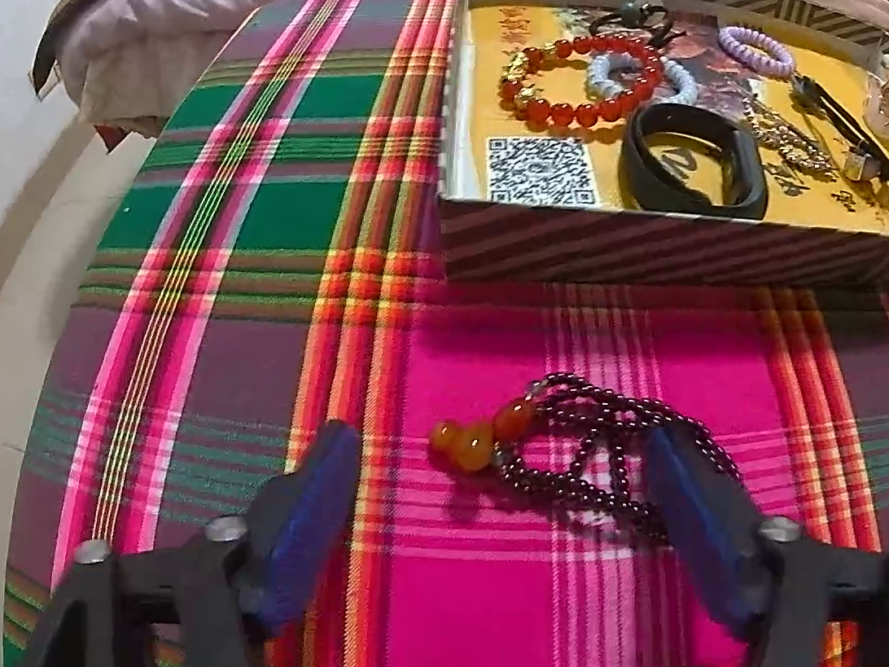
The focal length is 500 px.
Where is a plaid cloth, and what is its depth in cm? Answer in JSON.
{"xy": [264, 289], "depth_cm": 14.7}
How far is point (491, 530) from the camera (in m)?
0.11
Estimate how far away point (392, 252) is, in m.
0.16
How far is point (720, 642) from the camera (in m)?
0.09
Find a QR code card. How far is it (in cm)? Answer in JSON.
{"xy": [545, 172], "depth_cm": 18.0}
